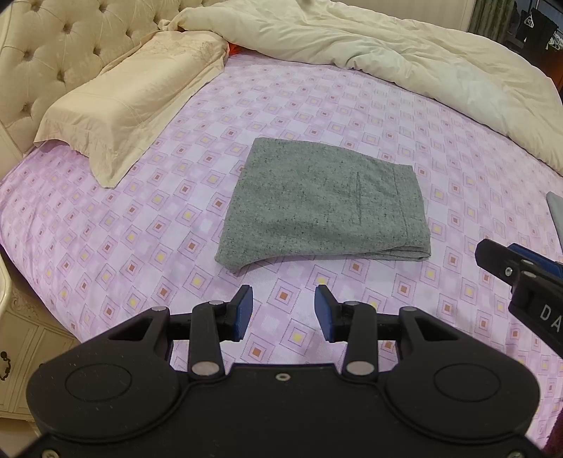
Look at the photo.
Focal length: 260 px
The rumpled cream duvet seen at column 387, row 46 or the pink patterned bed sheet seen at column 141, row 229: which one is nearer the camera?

The pink patterned bed sheet.

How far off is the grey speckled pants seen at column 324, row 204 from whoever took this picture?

About 14.1 inches.

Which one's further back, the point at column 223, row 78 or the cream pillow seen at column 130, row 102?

The point at column 223, row 78.

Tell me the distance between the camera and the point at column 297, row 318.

About 12.0 inches.

